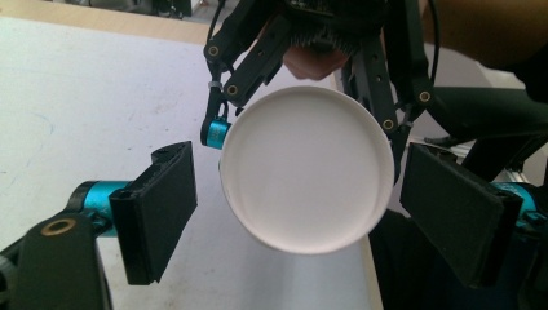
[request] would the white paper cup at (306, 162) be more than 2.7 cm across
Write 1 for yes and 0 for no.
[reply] 1
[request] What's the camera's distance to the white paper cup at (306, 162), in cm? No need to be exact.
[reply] 9
